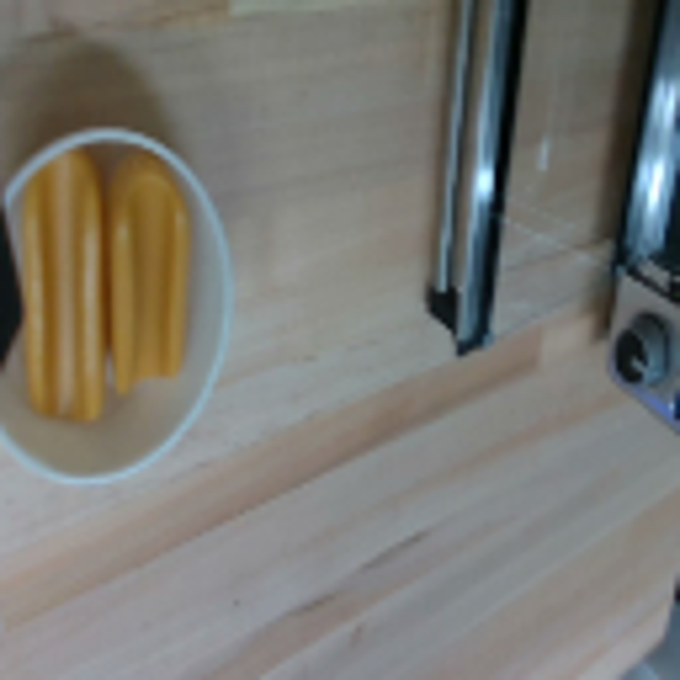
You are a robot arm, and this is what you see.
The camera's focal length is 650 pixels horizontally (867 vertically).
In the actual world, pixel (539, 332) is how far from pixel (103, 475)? 34.3 cm.
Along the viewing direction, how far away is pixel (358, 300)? 41.5 cm.
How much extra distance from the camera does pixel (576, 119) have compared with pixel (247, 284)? 8.6 cm.
